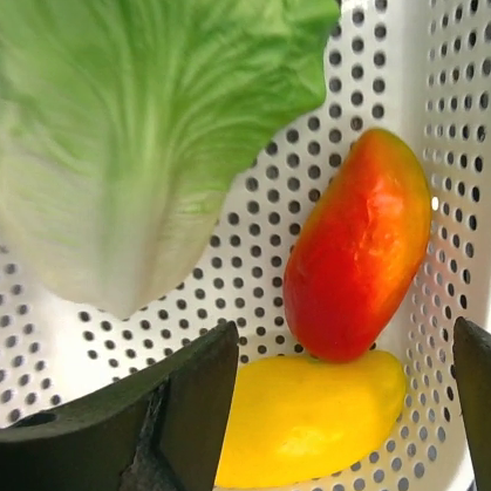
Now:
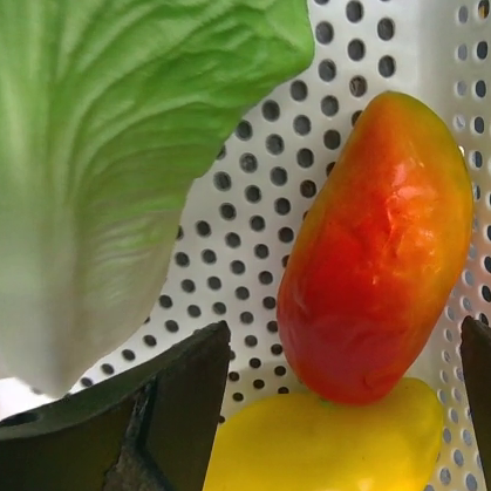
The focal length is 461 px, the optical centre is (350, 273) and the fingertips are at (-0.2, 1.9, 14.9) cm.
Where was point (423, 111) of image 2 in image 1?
[398, 143]
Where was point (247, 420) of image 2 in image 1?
[252, 371]
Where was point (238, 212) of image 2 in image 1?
[261, 208]
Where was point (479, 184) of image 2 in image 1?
[437, 197]
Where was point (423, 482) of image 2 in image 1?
[386, 434]
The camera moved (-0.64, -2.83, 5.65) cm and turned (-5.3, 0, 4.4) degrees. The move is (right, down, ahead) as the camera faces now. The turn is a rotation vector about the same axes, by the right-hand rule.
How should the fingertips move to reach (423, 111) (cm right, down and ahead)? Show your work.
Match in image 1: (398, 143)
Lens distortion: small
Without the rotation = (398, 143) rotated by (5.3, 0, -4.4) degrees = (387, 92)
Parallax in x = 387 - 423 = -36 px
Pixels from centre = 387 - 350 = 37 px
Depth = (focal length * move right - pixels from centre * move ahead) / parallax = (461 * (-0.64) - 37 * 5.65) / (-36) = (-295.04 - 209.05) / (-36) = -504.09 / (-36) = 14.0 cm
Right of the camera = (x - centre x) * depth / focal length = (423 - 350) * 14.0 / 461 = 2.2 cm
Down from the camera = (y - centre y) * depth / focal length = (111 - 273) * 14.0 / 461 = -4.9 cm
From the fingertips = (right, down, depth) - fingertips = (2.2, -4.9, 14.0) - (-0.2, 1.9, 14.9) = (2.4, -6.8, -0.9) cm
Between the fingers? no
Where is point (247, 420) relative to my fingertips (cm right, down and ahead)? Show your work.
Match in image 1: (252, 371)
Lens distortion: small
Without the rotation = (252, 371) rotated by (5.3, 0, -4.4) degrees = (260, 334)
Parallax in y = 334 - 420 = -86 px
Pixels from centre = 334 - 273 = 61 px
Depth = (focal length * move down - pixels from centre * move ahead) / parallax = (461 * (-2.83) - 61 * 5.65) / (-86) = (-1304.63 - 344.65) / (-86) = -1649.28 / (-86) = 19.2 cm
Right of the camera = (x - centre x) * depth / focal length = (247 - 350) * 19.2 / 461 = -4.3 cm
Down from the camera = (y - centre y) * depth / focal length = (420 - 273) * 19.2 / 461 = 6.1 cm
From the fingertips = (right, down, depth) - fingertips = (-4.3, 6.1, 19.2) - (-0.2, 1.9, 14.9) = (-4.1, 4.2, 4.3) cm
Between the fingers? no
